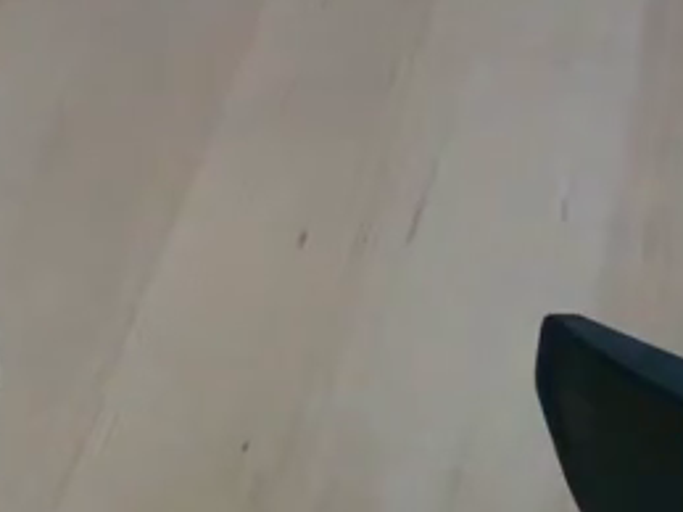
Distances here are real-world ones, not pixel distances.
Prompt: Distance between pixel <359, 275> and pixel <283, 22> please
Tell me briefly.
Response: About 79 mm, straight-line.

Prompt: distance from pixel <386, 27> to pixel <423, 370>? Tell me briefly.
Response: Approximately 87 mm.

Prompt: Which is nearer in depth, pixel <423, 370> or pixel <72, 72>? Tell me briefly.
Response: Pixel <423, 370>, by the look of it.

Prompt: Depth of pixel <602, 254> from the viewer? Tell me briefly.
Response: Roughly 166 mm from the viewpoint.

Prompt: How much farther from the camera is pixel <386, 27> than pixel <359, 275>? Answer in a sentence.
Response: That's about 29 mm.

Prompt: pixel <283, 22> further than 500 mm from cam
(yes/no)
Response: no

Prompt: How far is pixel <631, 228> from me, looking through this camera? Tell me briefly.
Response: Close to 167 mm.

